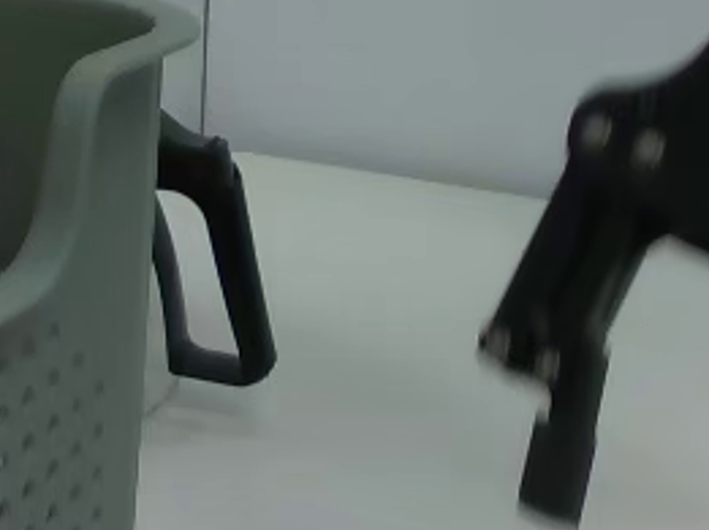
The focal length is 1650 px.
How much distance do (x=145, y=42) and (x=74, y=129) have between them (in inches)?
1.35

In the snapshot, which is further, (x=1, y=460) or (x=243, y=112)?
(x=243, y=112)

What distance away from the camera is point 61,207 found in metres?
0.306

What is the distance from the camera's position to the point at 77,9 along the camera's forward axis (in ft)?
1.243

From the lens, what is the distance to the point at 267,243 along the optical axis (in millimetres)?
797

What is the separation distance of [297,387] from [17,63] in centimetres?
27.2

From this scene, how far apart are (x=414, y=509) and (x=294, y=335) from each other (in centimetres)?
15.1

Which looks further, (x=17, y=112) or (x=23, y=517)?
(x=17, y=112)

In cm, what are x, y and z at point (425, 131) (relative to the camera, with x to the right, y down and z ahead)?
(3.9, -7.4, 91.8)

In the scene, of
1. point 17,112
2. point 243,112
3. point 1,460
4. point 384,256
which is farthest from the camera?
point 243,112

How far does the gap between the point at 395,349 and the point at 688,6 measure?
0.933 ft

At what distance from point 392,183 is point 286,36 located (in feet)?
0.343

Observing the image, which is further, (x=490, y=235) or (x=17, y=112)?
(x=490, y=235)

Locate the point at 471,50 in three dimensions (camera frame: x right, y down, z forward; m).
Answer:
(0.063, -0.116, 0.895)

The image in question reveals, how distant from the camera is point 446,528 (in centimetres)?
54.2

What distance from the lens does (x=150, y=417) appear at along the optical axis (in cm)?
60.3

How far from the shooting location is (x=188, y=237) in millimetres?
787

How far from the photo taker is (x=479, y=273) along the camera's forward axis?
0.774 m

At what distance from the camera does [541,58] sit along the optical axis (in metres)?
0.885

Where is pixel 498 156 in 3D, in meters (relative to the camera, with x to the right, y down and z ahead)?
(0.078, -0.060, 0.910)

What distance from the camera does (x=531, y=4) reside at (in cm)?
87.8

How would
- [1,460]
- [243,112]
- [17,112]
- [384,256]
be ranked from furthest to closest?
[243,112] → [384,256] → [17,112] → [1,460]

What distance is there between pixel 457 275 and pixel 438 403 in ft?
0.476
